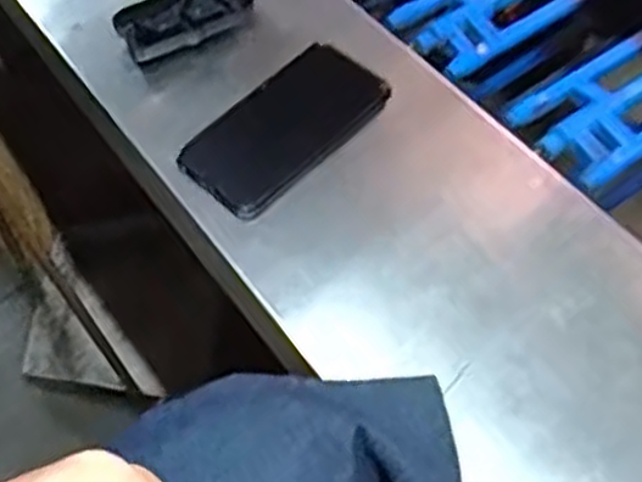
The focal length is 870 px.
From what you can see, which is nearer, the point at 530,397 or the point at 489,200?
the point at 530,397

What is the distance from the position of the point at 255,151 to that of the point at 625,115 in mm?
312

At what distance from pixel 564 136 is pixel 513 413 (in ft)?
0.861

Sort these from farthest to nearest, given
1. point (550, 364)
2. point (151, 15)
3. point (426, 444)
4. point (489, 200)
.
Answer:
point (151, 15), point (489, 200), point (550, 364), point (426, 444)

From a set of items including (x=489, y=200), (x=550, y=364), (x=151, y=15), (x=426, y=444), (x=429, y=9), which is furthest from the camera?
(x=429, y=9)

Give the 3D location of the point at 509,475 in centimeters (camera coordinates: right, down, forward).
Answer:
(10.4, 13.1, 53.4)

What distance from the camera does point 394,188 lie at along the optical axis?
2.105ft

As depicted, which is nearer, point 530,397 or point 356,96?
point 530,397

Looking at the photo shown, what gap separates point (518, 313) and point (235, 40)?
30.1 centimetres

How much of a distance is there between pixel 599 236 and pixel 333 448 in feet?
0.817

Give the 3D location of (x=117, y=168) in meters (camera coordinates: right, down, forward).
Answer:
(-0.324, -0.114, 1.354)

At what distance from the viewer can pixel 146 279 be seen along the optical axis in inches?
54.47

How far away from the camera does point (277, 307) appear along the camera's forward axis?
58.3 cm

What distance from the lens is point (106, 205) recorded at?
1.372m

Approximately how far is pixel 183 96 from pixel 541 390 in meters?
0.327

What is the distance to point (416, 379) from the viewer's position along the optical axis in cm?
55.6

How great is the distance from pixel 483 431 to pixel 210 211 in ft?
0.730

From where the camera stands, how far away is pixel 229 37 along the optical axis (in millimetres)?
698

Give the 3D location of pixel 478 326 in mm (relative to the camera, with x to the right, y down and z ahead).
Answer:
(98, 53, 589)

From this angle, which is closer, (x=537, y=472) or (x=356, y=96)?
(x=537, y=472)

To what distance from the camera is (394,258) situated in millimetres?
613

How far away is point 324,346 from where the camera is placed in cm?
57.2

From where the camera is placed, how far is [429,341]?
0.580 metres
